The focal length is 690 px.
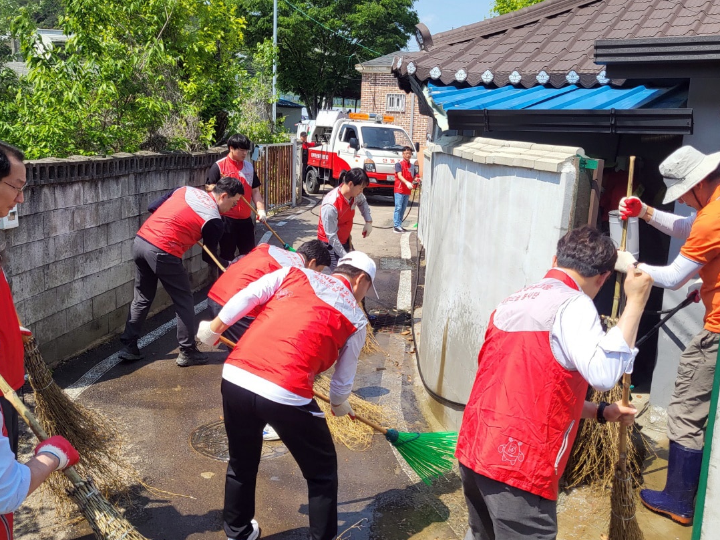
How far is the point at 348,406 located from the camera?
366 cm

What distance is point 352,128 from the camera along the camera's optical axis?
18.2 metres

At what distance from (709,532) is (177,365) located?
467cm

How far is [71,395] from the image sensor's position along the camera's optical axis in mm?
5504

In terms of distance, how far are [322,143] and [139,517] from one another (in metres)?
16.8

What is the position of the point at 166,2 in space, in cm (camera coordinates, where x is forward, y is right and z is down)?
(1110, -307, -425)

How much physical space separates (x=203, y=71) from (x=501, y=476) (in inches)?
436

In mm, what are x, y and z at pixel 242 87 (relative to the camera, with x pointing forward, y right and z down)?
(12724, -2157, -3334)

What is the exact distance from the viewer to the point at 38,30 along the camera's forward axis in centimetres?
934

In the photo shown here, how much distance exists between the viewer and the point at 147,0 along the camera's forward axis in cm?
1133

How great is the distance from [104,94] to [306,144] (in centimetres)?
1217

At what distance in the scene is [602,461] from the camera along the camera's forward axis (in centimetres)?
420

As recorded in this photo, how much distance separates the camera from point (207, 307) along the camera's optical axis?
8127 millimetres

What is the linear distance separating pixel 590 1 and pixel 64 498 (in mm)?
6647

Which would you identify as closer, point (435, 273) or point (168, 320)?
point (435, 273)

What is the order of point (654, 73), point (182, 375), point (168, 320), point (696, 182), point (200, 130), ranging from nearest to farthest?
point (696, 182)
point (654, 73)
point (182, 375)
point (168, 320)
point (200, 130)

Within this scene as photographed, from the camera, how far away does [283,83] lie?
138 ft

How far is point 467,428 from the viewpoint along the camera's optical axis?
2.69 m

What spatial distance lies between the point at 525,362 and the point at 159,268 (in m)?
4.35

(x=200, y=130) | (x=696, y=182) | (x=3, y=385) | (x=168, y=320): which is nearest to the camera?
(x=3, y=385)

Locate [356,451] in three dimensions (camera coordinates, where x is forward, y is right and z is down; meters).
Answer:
(4.88, -0.02, 1.30)

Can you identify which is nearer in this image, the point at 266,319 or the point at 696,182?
the point at 266,319

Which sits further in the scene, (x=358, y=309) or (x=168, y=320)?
(x=168, y=320)
